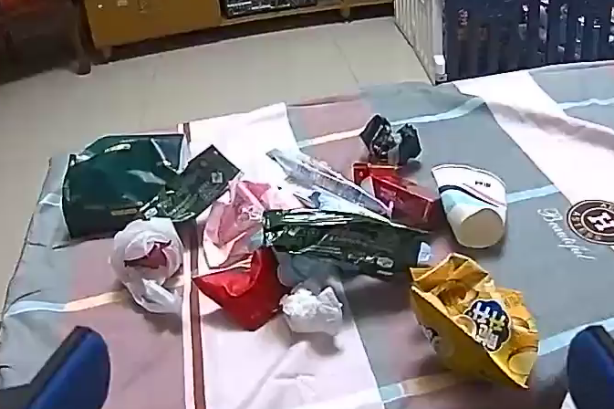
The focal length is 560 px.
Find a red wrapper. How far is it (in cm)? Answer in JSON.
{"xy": [244, 290], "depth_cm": 47.5}
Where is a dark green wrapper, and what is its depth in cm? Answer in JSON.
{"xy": [346, 241], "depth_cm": 46.9}
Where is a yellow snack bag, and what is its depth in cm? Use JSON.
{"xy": [476, 322], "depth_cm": 40.9}
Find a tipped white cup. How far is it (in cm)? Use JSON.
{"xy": [472, 204], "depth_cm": 53.5}
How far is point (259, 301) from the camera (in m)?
0.480
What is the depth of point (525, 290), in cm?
49.0
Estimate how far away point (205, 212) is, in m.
0.627
